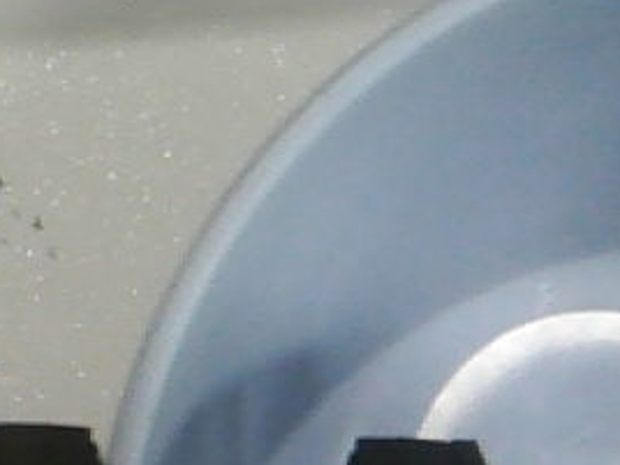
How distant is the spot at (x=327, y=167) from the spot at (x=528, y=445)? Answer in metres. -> Roughly 0.06 metres.
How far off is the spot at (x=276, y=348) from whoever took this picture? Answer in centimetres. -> I'd say 14 centimetres.
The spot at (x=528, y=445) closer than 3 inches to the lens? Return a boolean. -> False
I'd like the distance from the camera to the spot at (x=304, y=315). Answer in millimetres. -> 137 millimetres from the camera.
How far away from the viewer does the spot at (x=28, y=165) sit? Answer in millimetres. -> Roughly 157 millimetres from the viewpoint.
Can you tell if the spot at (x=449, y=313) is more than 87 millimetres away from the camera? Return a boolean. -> True
